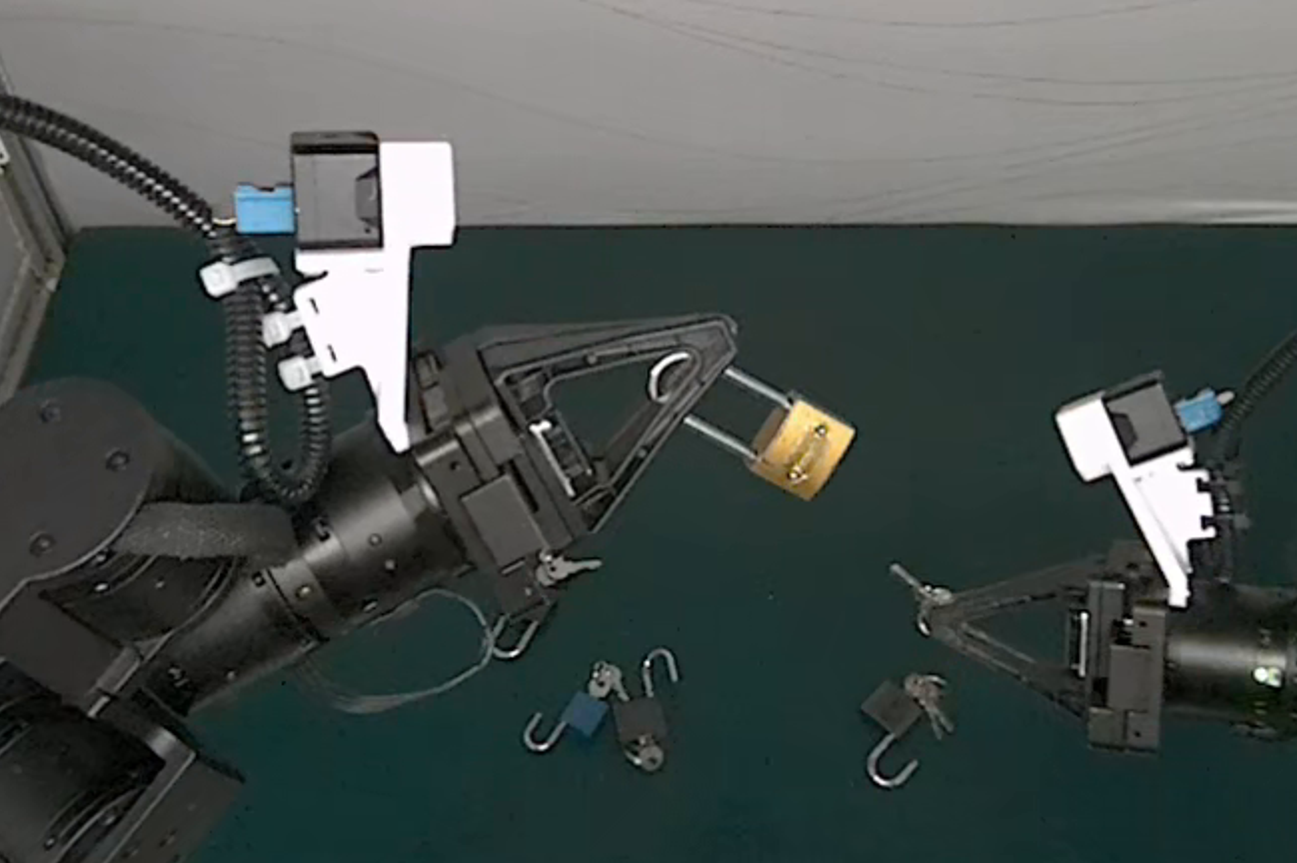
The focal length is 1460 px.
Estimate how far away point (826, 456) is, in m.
0.489
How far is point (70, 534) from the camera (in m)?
0.365
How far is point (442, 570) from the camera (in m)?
0.445
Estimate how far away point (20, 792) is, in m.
0.412
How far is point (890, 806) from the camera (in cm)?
92.5
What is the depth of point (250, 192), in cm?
42.2
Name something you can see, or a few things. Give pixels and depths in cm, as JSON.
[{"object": "dark padlock", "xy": [644, 744], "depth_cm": 94.2}]
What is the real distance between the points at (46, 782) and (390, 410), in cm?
14.1
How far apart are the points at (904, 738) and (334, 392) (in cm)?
60.7
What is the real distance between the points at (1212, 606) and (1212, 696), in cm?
3.6
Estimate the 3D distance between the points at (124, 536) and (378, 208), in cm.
11.6
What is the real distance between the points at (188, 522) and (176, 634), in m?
0.054
